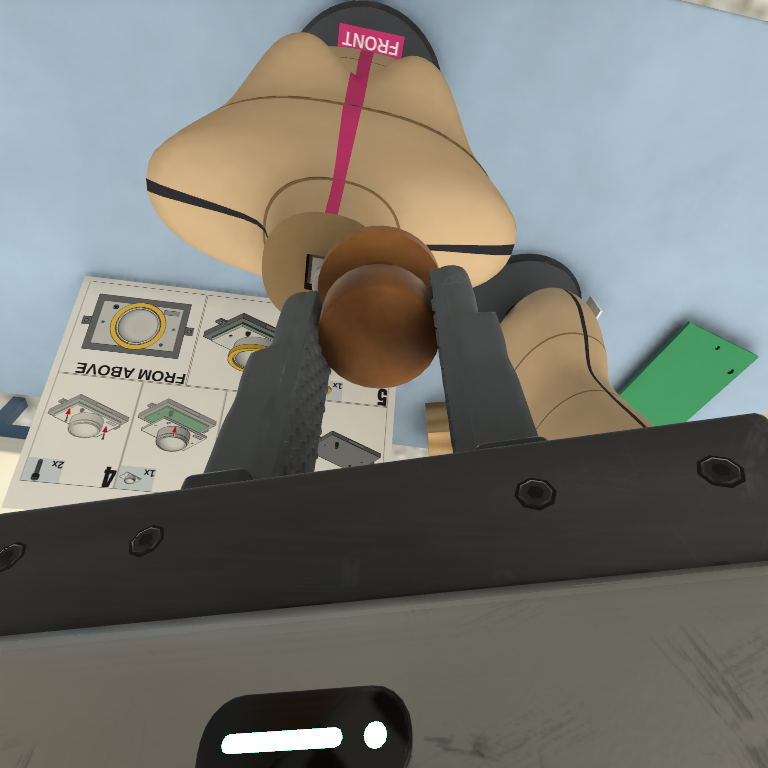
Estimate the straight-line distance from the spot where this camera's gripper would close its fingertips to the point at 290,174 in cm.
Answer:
9.4

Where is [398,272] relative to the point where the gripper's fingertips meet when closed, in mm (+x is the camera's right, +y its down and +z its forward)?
(5, -7, -16)

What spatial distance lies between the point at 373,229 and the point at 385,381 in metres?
0.047

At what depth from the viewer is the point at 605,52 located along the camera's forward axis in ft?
1.660

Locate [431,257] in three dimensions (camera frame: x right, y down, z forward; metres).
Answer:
(0.015, -0.039, 0.153)

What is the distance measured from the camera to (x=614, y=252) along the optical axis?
636mm

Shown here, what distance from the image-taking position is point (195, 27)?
1.622 ft

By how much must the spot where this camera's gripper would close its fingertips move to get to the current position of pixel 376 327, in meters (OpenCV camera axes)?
(-0.001, 0.009, -0.024)

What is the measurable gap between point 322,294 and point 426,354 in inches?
1.75

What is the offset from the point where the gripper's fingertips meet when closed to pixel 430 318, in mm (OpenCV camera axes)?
(14, 6, -20)

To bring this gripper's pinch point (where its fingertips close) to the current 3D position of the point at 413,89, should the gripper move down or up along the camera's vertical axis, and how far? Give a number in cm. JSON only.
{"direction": "up", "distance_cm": 12.4}

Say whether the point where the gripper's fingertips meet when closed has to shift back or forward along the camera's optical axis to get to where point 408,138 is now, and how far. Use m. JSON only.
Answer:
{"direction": "forward", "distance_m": 0.080}

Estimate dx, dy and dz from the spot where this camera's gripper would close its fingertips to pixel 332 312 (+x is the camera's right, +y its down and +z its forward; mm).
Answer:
(-12, 4, -21)

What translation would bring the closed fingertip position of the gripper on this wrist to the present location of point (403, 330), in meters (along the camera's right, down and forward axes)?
(0.006, 0.009, -0.023)

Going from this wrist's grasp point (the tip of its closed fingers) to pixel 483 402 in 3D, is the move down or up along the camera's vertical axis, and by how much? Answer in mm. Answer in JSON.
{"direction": "down", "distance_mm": 26}

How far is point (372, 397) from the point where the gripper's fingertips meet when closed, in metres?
0.485

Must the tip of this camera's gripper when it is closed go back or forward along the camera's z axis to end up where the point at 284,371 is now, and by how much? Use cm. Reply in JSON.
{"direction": "back", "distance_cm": 3.6}

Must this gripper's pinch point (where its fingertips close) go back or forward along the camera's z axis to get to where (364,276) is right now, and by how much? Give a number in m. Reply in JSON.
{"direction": "back", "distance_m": 0.019}

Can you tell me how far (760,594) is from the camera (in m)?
0.045

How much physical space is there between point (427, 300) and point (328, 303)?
0.027 meters
